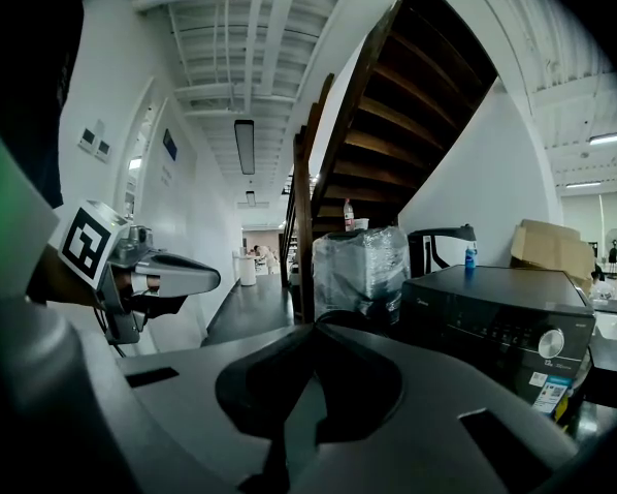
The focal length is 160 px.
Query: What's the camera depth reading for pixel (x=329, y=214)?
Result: 1.72 m
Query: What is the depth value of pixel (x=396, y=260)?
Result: 0.87 m
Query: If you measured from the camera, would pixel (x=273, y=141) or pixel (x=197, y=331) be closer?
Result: Pixel (x=197, y=331)
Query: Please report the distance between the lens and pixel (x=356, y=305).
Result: 0.87 m
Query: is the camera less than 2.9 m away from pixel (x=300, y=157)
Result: Yes
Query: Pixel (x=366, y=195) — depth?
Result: 1.63 m
